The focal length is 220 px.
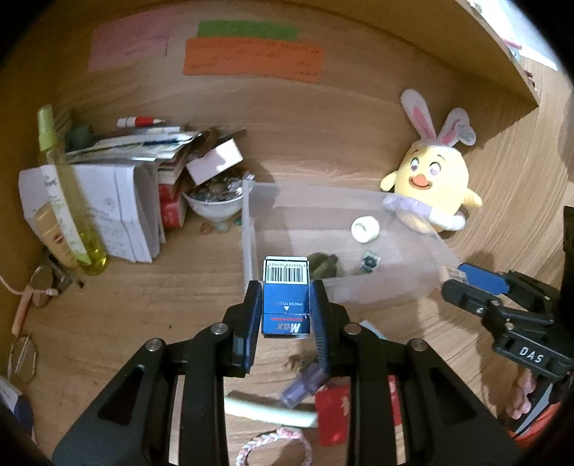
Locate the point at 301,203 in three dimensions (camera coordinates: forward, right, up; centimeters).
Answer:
(30.8, 2.1, 4.1)

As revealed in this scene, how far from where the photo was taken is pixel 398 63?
274 millimetres

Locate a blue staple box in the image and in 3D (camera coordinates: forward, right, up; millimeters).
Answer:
[285,304], at (121, -1, -41)

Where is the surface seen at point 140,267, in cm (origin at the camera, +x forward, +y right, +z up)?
(23.6, -18.7, -4.6)

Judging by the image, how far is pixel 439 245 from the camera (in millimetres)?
249

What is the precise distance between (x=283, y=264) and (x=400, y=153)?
41.2cm

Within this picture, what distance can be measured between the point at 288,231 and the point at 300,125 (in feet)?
0.586

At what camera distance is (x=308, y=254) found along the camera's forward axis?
0.995 ft

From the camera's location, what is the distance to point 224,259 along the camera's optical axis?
0.274 meters

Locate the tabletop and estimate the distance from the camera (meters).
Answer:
(144,308), 0.196 meters

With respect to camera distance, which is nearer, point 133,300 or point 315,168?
point 133,300

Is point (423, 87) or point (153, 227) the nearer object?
point (153, 227)

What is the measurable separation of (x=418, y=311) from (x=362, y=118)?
0.331 metres

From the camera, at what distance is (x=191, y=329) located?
0.193m

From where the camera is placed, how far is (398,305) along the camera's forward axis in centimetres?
25.1

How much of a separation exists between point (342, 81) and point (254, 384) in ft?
1.395

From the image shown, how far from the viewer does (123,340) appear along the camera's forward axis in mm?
160

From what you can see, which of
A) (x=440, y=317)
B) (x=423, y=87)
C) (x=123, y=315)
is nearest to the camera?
(x=123, y=315)

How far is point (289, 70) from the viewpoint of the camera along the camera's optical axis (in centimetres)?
27.1
